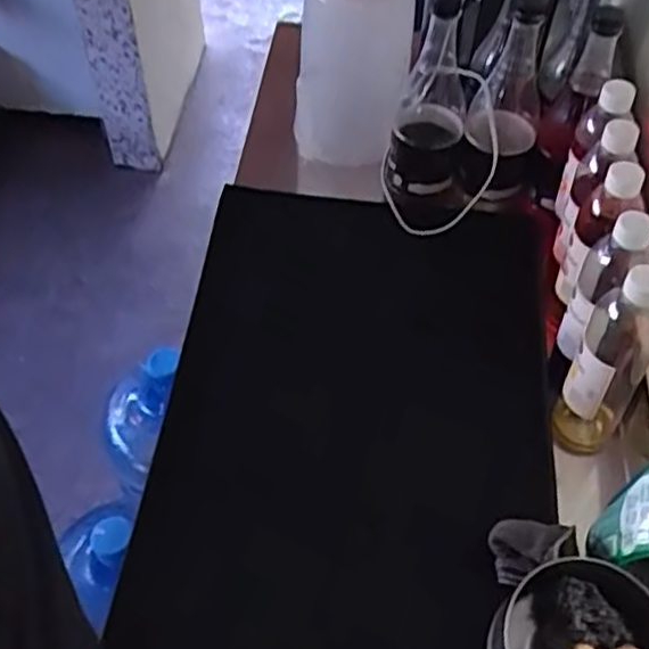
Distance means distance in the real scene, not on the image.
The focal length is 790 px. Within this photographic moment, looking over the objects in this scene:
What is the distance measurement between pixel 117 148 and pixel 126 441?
44.35 inches

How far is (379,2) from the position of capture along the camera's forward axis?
2.959ft

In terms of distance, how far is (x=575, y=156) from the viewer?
837mm

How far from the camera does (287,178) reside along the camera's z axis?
1.098m

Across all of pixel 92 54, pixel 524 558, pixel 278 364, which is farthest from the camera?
pixel 92 54

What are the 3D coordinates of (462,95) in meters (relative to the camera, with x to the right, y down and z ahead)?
(0.157, -0.260, 0.902)

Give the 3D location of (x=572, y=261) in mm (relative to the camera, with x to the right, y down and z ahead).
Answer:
(247, -63, 789)

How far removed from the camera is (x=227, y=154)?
2332mm

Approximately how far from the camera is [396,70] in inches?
36.02

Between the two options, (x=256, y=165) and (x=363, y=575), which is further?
(x=256, y=165)

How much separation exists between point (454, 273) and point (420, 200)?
0.130 m

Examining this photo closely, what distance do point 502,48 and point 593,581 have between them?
0.526 metres

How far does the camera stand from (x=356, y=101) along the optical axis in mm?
973

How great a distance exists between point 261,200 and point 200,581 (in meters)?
0.465

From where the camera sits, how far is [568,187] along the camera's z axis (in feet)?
2.792

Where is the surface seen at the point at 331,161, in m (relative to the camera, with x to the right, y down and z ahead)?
(0.010, -0.214, 1.047)

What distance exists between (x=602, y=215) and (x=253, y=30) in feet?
6.746

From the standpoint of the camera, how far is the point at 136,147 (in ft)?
7.066

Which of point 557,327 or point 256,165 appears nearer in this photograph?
point 557,327

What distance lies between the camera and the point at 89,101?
6.903ft

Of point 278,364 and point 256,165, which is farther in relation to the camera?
point 256,165

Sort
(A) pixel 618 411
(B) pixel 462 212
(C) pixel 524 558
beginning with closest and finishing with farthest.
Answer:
(C) pixel 524 558 < (A) pixel 618 411 < (B) pixel 462 212
